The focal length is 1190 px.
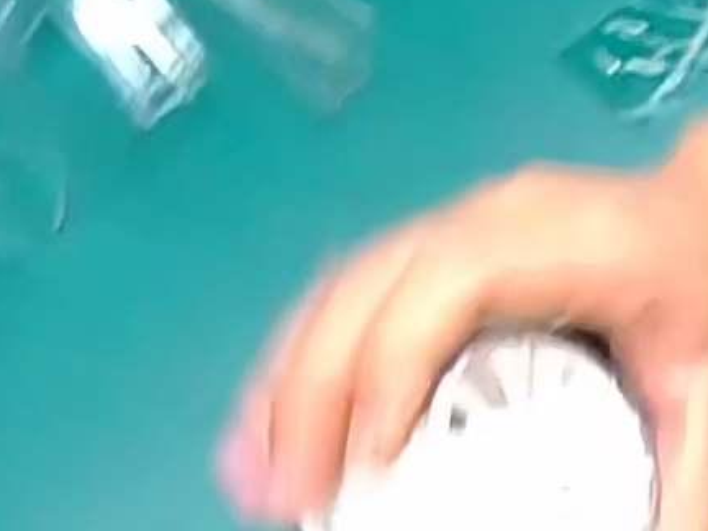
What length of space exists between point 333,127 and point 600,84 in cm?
10.1

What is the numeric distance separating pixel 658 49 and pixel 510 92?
0.064m

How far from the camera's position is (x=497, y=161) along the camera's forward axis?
1.416ft

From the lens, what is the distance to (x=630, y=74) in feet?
1.431

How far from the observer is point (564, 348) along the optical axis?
25.0cm

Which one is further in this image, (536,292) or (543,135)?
(543,135)

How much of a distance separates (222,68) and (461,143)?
90 mm

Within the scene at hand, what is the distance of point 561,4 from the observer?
440 mm

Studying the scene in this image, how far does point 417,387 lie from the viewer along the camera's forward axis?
22.7cm

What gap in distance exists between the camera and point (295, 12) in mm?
409

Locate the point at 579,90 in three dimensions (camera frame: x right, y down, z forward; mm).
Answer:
(83, -64, 431)

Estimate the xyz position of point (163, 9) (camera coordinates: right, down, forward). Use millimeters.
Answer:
(-64, -87, 400)

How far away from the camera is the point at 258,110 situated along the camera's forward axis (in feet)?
1.360

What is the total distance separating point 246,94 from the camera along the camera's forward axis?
1.353ft

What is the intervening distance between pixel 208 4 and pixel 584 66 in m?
0.139

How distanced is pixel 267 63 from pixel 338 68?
25mm

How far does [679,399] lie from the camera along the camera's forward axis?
0.842ft

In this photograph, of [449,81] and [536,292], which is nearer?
[536,292]

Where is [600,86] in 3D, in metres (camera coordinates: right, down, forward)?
(0.092, -0.066, 0.434)

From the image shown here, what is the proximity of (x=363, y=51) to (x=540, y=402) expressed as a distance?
203mm
